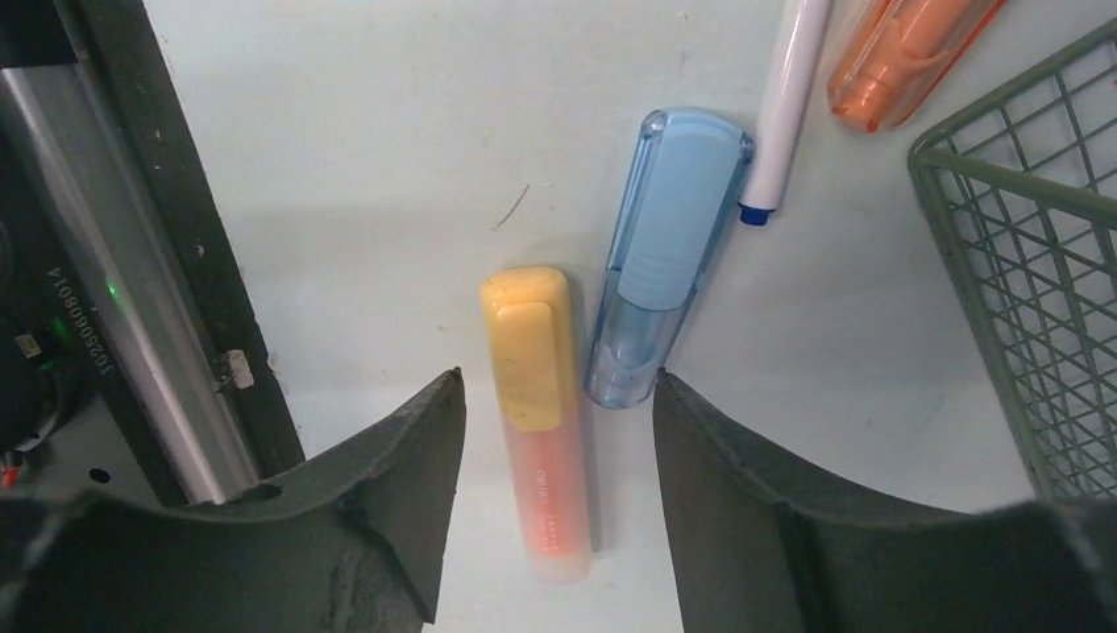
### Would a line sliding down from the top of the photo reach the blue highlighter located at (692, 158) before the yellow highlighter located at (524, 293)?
Yes

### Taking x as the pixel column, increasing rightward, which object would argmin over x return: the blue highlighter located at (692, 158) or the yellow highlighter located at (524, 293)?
The yellow highlighter

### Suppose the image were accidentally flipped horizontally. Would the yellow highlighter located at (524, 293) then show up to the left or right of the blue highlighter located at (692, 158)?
Right

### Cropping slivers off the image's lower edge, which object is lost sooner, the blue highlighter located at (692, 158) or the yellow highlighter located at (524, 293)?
The yellow highlighter

